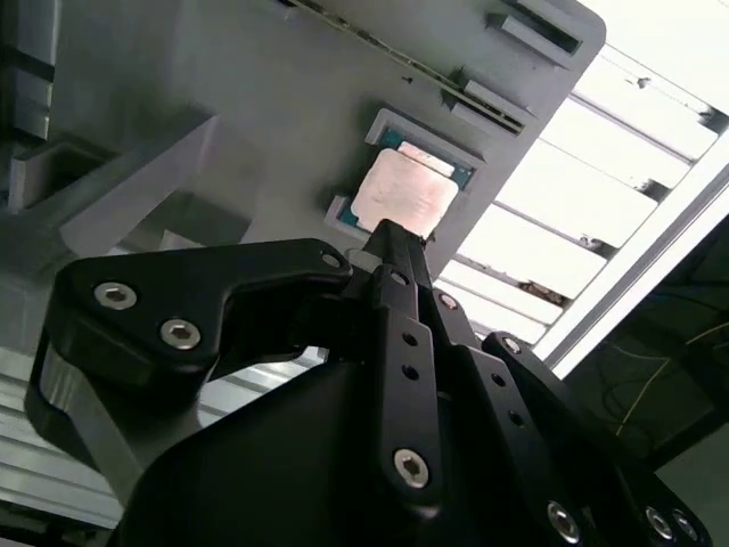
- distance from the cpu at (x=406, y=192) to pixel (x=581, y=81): 9.6 cm
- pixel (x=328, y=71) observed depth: 20.5 cm
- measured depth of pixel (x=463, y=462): 8.0 cm
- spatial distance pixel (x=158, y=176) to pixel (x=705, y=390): 148.4 cm
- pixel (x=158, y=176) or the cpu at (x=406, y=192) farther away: the cpu at (x=406, y=192)
